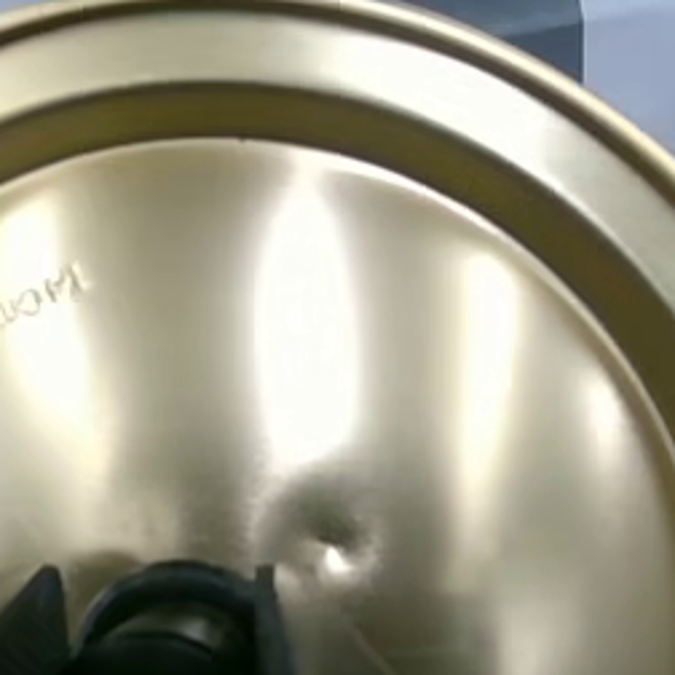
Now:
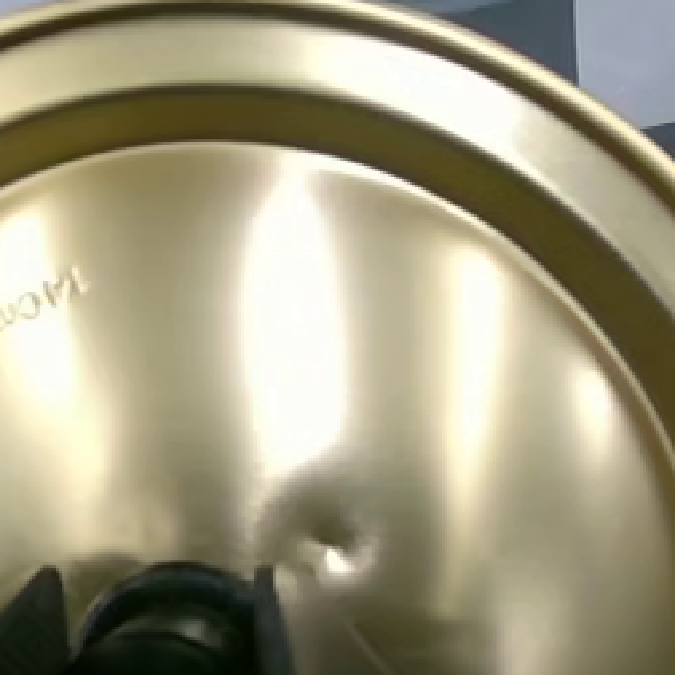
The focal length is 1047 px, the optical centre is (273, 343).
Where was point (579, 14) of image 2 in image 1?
[588, 50]
